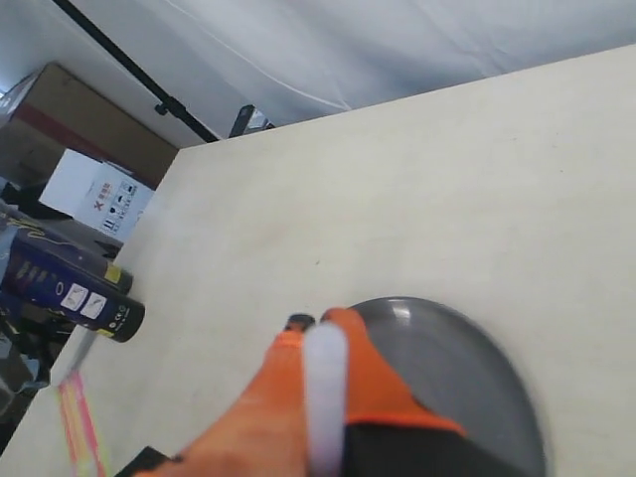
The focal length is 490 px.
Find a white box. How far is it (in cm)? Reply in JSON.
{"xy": [94, 189], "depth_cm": 155.4}
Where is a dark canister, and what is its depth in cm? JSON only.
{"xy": [70, 288], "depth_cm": 64.7}
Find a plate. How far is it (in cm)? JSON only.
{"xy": [467, 378], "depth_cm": 36.9}
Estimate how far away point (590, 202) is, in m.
0.39
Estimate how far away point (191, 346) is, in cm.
62.0
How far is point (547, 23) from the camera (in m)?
0.52
